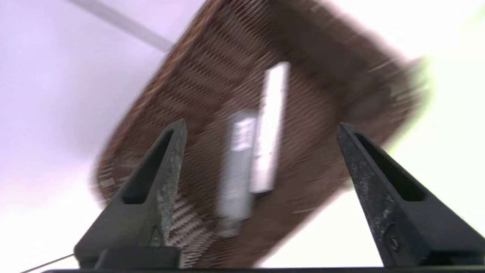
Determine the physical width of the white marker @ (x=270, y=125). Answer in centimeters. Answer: 3 cm
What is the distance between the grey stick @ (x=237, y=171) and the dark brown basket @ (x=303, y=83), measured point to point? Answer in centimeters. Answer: 13 cm
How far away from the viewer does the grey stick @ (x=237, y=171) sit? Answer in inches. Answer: 12 in
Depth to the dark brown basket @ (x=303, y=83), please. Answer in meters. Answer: 0.28 m
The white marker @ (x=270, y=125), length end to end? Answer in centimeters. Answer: 16 cm
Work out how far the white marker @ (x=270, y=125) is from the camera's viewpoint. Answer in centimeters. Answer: 29 cm
